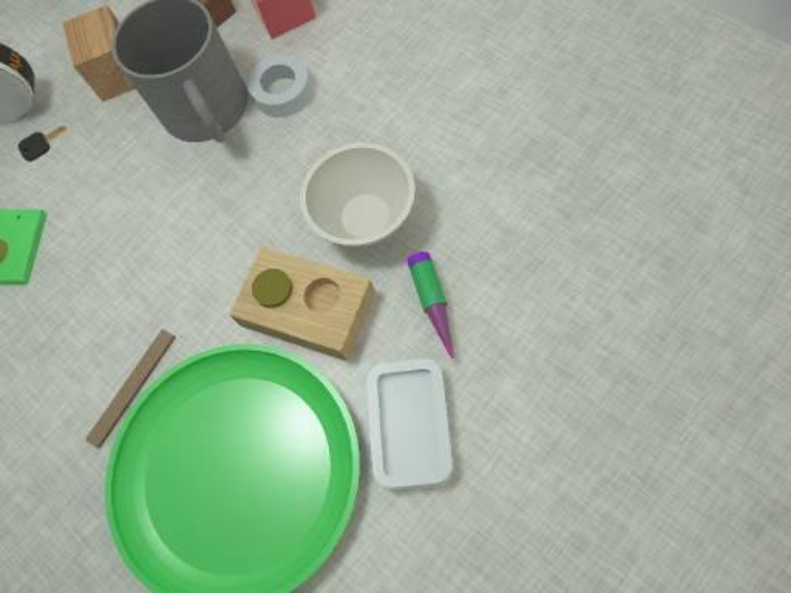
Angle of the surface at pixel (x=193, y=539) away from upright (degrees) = 90°
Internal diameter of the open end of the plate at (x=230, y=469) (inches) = 6.9 in
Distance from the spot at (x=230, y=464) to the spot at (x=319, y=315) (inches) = 4.9 in
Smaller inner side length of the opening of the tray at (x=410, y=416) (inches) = 1.6 in
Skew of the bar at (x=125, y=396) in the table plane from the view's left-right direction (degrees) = 60°
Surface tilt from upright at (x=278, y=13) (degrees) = 0°
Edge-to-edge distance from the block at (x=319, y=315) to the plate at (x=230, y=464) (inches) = 0.4 in
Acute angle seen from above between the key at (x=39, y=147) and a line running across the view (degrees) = 33°
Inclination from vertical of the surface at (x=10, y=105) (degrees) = 0°
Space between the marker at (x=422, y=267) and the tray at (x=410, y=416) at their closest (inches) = 0.4 in
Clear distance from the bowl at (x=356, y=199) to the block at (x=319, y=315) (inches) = 0.7 in
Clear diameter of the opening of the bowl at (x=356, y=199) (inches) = 3.2 in
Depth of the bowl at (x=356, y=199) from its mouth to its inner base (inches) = 1.5 in
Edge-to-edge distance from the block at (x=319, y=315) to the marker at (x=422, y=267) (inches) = 1.2 in
